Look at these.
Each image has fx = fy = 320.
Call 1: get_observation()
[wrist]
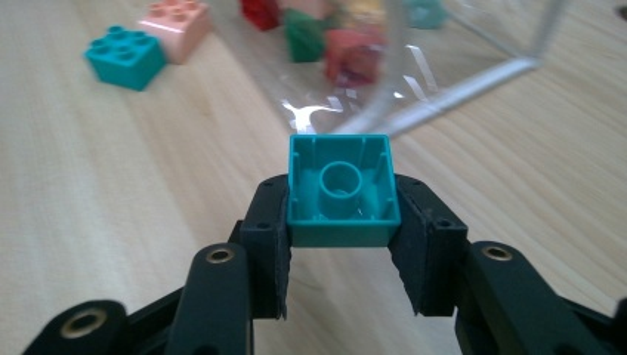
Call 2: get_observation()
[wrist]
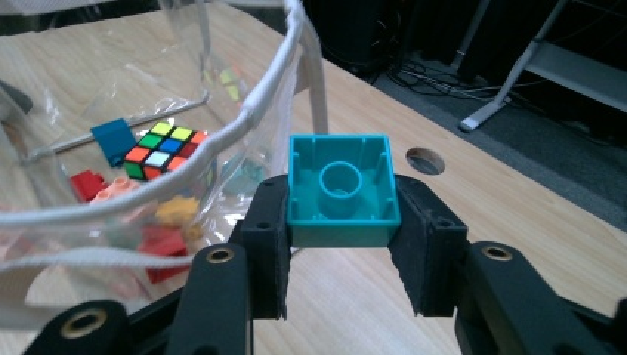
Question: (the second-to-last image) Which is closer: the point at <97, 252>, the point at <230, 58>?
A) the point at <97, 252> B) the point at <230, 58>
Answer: A

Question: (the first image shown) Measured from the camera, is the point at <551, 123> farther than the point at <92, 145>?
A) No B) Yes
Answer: B

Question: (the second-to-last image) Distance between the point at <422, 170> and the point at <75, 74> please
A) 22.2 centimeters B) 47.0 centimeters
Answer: A

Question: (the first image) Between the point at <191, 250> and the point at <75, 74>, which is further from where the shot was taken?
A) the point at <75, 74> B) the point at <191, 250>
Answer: A

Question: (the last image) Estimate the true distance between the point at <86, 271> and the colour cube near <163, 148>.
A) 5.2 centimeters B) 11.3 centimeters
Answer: B

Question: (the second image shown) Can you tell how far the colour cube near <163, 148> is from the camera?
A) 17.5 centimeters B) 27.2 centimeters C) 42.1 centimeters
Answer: B

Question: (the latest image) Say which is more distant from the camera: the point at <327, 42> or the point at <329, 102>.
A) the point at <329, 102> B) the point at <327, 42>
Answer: B

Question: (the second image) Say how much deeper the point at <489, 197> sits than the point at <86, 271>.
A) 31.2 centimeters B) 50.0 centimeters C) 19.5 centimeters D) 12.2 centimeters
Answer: D

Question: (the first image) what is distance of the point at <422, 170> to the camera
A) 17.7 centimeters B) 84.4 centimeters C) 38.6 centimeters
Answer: A

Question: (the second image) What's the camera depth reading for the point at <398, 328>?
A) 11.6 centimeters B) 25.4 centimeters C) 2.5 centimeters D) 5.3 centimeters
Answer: B

